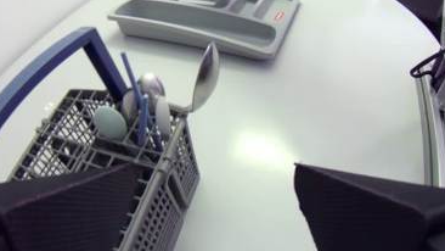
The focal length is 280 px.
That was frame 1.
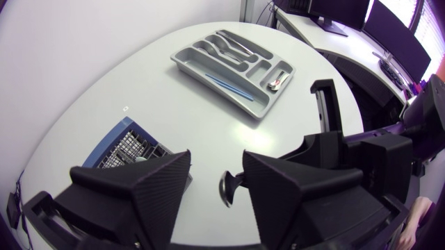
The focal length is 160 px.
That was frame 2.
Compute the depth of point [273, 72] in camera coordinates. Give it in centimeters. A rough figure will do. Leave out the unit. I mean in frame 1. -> 45
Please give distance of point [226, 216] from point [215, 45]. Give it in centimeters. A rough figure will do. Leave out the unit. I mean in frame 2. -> 59
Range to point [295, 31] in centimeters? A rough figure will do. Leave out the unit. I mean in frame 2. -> 85
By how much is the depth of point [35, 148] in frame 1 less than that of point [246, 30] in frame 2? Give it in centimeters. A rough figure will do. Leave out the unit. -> 49
